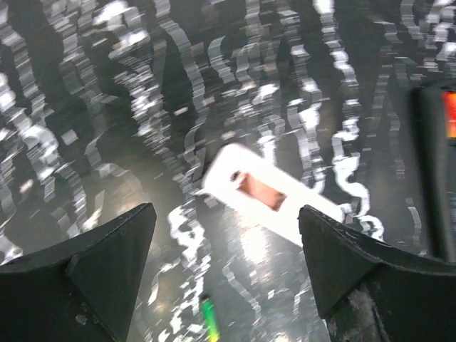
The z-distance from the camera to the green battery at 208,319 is twenty-seven centimetres.
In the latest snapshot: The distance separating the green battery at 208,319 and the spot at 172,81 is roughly twenty-three centimetres.
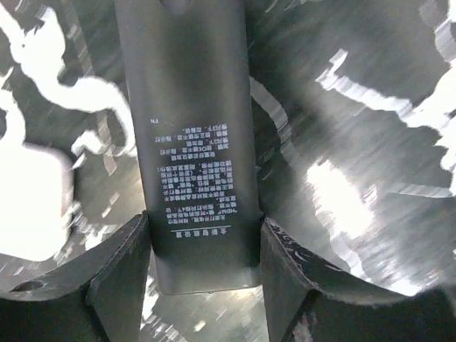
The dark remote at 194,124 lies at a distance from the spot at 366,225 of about nine centimetres.
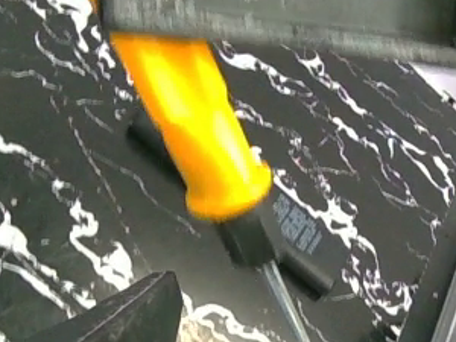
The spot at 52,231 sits thirty-seven centimetres from the camera.
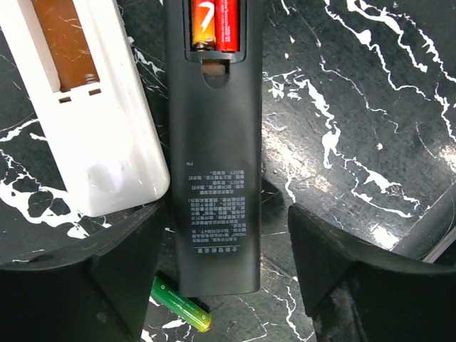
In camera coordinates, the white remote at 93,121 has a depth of twelve centimetres.
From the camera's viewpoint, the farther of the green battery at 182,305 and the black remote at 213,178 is the green battery.
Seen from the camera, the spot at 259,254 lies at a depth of fifteen centimetres.
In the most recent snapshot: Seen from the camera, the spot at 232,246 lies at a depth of fourteen centimetres.
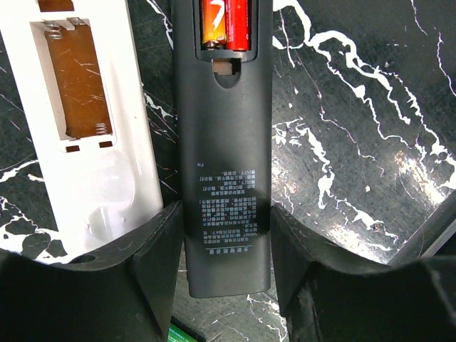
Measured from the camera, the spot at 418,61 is sixteen centimetres away.
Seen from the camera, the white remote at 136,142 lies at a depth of twelve centimetres.
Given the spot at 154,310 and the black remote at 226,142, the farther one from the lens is the black remote at 226,142.
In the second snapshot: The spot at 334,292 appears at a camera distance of seven centimetres.
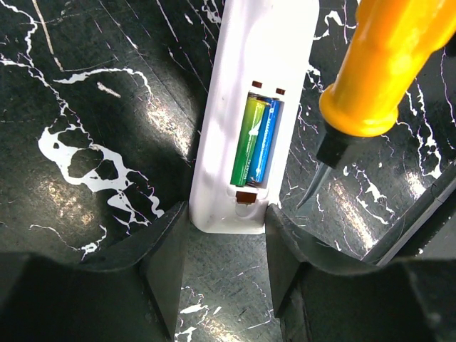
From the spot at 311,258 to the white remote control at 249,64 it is nine centimetres.
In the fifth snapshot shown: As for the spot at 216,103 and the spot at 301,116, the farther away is the spot at 301,116.
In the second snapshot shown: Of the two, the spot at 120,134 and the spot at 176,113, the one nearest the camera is the spot at 176,113.
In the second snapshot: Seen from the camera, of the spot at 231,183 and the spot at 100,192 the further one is the spot at 100,192.
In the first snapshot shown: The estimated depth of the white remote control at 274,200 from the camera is twenty-five centimetres.
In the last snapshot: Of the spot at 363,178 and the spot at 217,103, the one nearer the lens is the spot at 217,103.
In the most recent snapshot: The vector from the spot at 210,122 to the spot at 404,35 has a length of nine centimetres.
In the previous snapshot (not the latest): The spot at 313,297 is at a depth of seven centimetres.
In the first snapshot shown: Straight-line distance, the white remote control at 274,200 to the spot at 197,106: eleven centimetres.
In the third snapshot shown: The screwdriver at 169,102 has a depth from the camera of twelve centimetres.
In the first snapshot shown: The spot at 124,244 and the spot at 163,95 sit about eighteen centimetres from each other.
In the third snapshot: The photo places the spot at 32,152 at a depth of thirty-nine centimetres.
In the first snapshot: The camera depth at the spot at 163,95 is twenty-five centimetres.
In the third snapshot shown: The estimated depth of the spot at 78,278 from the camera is thirty-six centimetres.
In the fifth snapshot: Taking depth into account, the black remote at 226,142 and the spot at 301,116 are five centimetres apart.
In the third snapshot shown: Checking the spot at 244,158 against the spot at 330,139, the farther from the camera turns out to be the spot at 330,139.
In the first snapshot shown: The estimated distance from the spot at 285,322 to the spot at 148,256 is sixteen centimetres.
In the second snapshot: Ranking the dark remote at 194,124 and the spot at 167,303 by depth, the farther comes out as the spot at 167,303.
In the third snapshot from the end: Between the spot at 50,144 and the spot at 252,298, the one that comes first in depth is the spot at 50,144.
